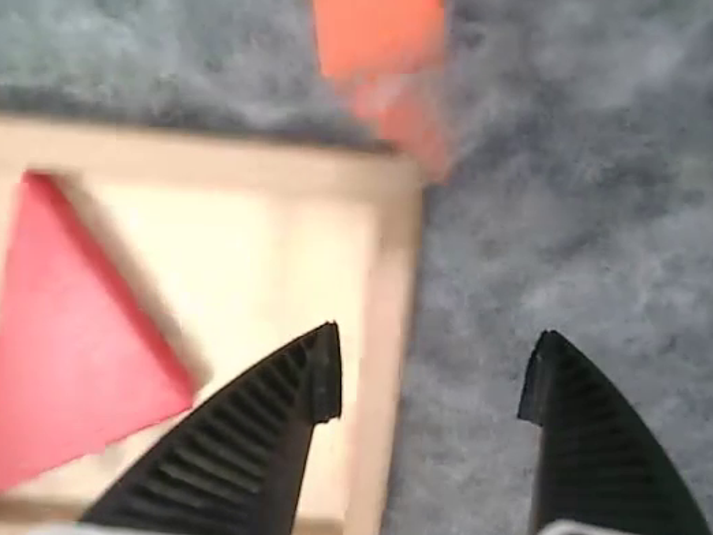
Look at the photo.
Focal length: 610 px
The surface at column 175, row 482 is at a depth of 0.087 m.
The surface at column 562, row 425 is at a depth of 0.099 m.
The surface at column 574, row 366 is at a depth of 0.114 m.
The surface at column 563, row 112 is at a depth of 0.136 m.
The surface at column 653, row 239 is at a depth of 0.145 m.
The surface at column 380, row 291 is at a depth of 0.155 m.
